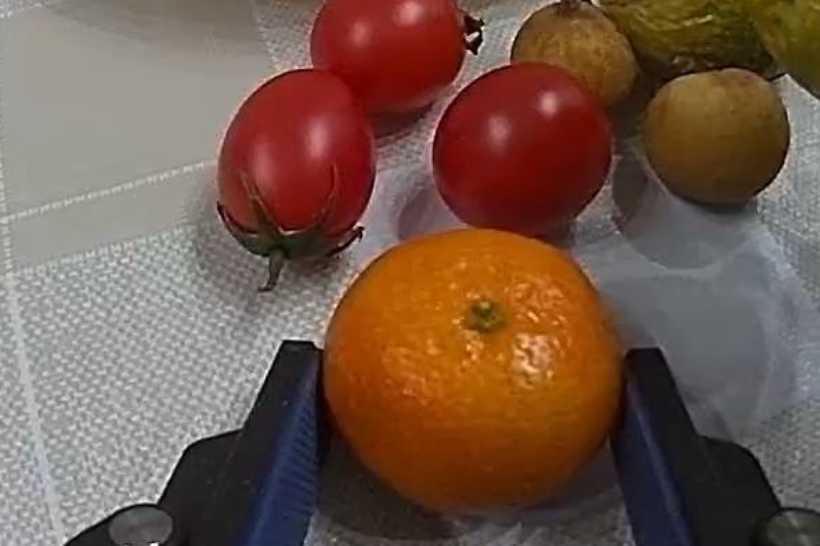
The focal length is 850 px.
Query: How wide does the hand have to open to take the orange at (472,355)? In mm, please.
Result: 40 mm, roughly.
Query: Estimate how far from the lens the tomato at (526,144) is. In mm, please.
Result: The camera is 155 mm from the tomato at (526,144).
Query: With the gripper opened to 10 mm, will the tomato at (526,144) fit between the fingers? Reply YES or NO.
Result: NO
